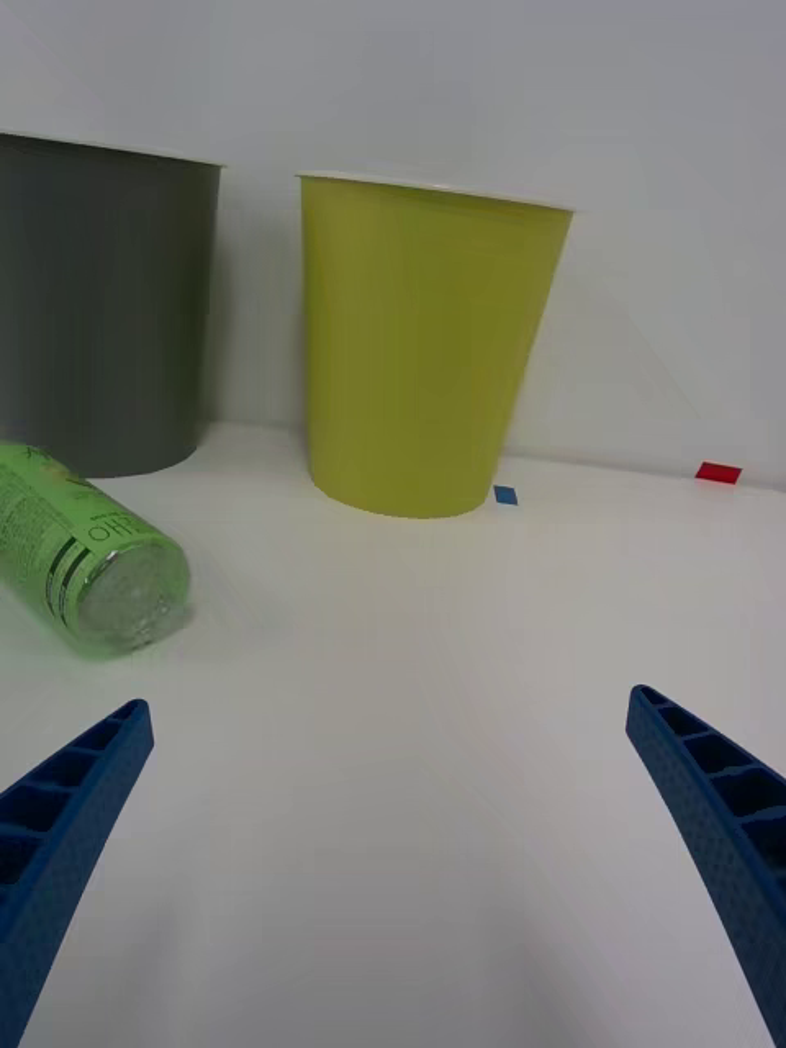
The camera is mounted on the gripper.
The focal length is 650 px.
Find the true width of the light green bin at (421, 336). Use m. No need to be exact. 0.16 m
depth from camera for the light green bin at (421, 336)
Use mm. 429 mm
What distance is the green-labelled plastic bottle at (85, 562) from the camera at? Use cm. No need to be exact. 29 cm
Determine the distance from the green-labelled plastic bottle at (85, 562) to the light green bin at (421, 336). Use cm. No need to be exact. 26 cm
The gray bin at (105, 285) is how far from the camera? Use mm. 432 mm
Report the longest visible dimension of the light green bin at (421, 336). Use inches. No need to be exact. 9 in
